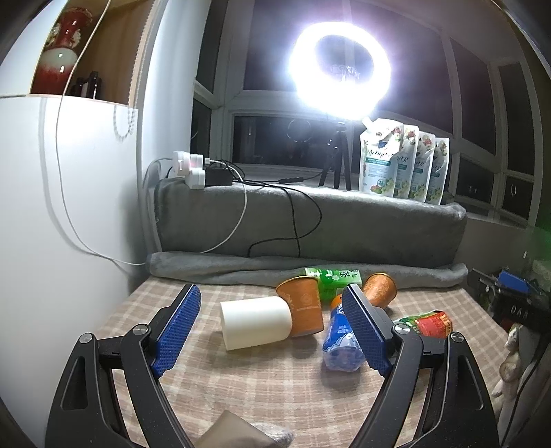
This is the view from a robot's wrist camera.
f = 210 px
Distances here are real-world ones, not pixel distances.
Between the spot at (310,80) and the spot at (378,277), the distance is 475 millimeters.
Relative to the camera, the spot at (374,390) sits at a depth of 199 millimeters.
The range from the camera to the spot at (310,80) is 420 millimeters.
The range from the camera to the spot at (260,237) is 458 millimeters.
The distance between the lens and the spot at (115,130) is 316 millimeters.
